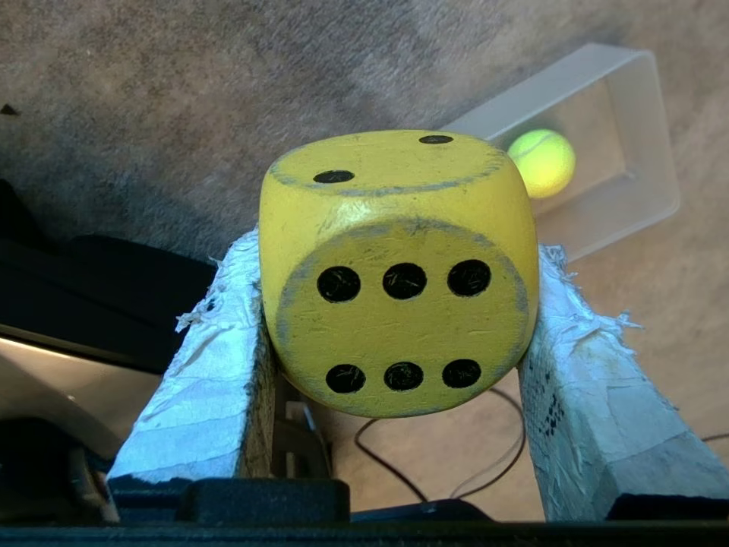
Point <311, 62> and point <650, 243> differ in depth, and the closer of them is point <311, 62>.
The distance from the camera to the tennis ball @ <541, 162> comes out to 483 mm.
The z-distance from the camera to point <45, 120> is 437 mm.
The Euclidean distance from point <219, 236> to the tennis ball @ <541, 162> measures 342 mm.
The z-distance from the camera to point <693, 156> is 541 mm.
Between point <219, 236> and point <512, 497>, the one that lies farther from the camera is point <512, 497>.
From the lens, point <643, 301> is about 665 mm away.
